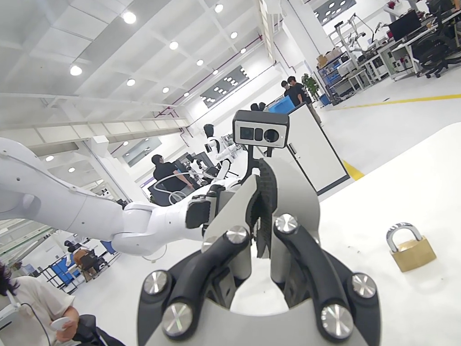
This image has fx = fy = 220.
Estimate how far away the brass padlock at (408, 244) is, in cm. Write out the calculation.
Real size ≈ 4.3 cm
Edges: (391, 254), (424, 237)
Size in the image = √((424 - 391)² + (254 - 237)²) = 37 px
Depth = focal length · real size / size in the image = 220 · 4.3 / 37 = 25.6 cm
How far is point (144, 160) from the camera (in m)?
6.23
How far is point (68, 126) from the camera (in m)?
4.71
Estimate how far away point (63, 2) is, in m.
2.74
